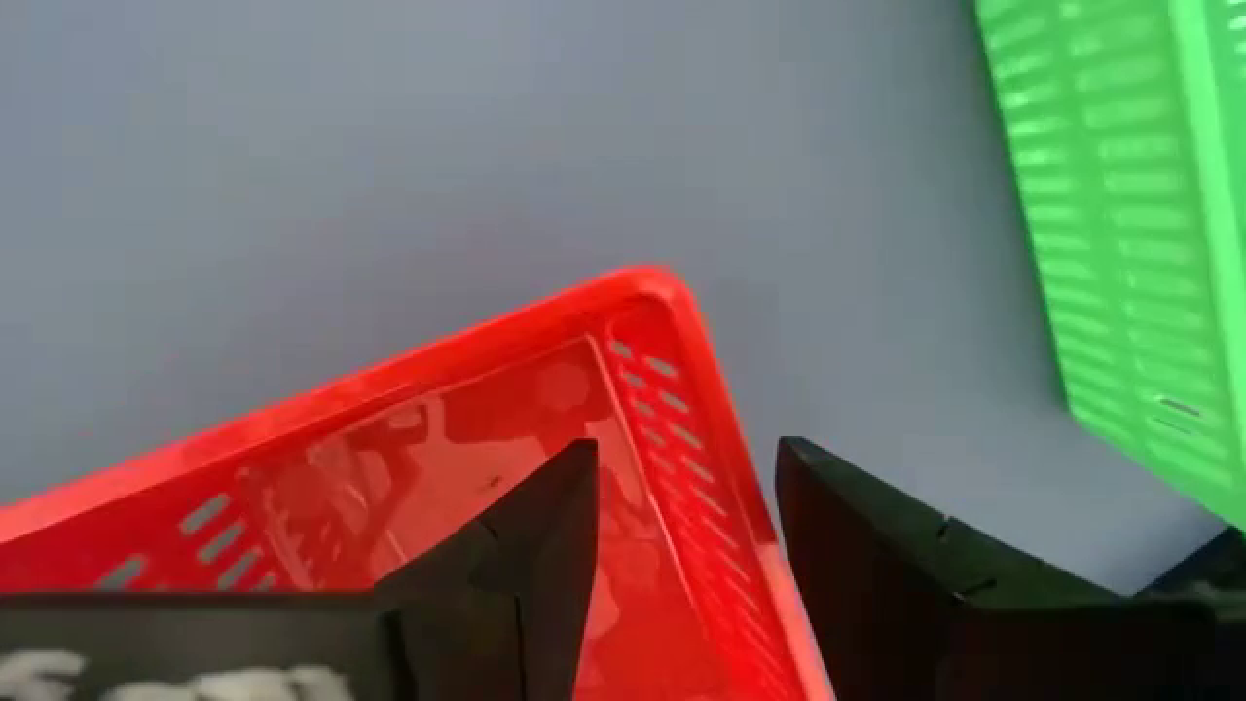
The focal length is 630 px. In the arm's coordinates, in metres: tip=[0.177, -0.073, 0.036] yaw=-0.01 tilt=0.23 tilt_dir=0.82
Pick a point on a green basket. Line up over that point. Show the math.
Green basket: pixel (1071, 41)
Going straight down, the gripper lands at: (646, 410)
Offset right in the image ~ 0.095 m
Offset up in the image ~ 0.083 m
Image right, in the arm's axes = (cos(yaw), sin(yaw)) = (cos(-0.01), sin(-0.01)) = (1.000, -0.010)
Image up, in the arm's axes = (-sin(yaw), cos(yaw)) = (0.010, 1.000)
Move = offset right * image right + offset up * image up = 0.095 * (1.000, -0.010) + 0.083 * (0.010, 1.000) = (0.096, 0.082) m
Goal = tip + move = (0.177, -0.073) + (0.096, 0.082) = (0.273, 0.009) m
Distance to move = sqrt(0.096**2 + 0.082**2) = 0.126 m
Already lined up (within 0.02 m)? 0.126 >= 0.02, so no
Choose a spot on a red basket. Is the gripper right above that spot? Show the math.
Red basket: pixel (296, 499)
Going straight down, the gripper lands at: (646, 410)
Offset right in the image ~ -0.082 m
Offset up in the image ~ -0.023 m
Image right, in the arm's axes = (cos(yaw), sin(yaw)) = (cos(-0.01), sin(-0.01)) = (1.000, -0.010)
Image up, in the arm's axes = (-sin(yaw), cos(yaw)) = (0.010, 1.000)
Move = offset right * image right + offset up * image up = -0.082 * (1.000, -0.010) + (-0.023) * (0.010, 1.000) = (-0.082, -0.022) m
Goal = tip + move = (0.177, -0.073) + (-0.082, -0.022) = (0.095, -0.095) m
Distance to move = sqrt((-0.082)**2 + (-0.022)**2) = 0.085 m
Lined up (within 0.02 m)? 0.085 >= 0.02, so no
